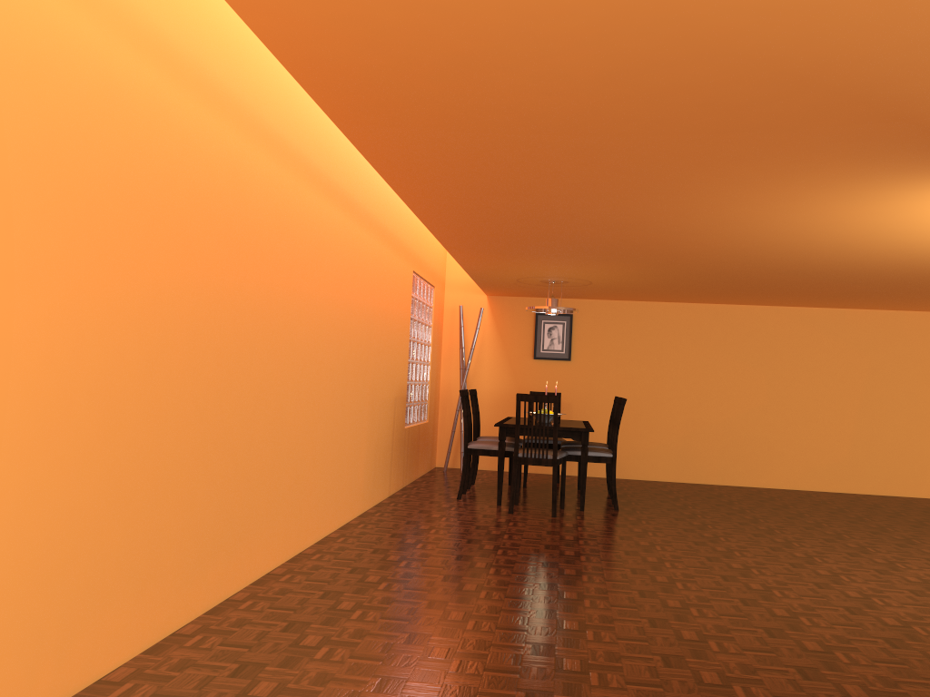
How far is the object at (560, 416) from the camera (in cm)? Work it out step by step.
Edges: (529, 412), (561, 421)
Real size: about 25.9 cm
Apparent size = sqrt((561 - 529)^2 + (421 - 412)^2) = 33 px
Focal length: about 810 px
Distance from the camera = focal length * real size / apparent size = 810 * 25.9 / 33 = 635.7 cm
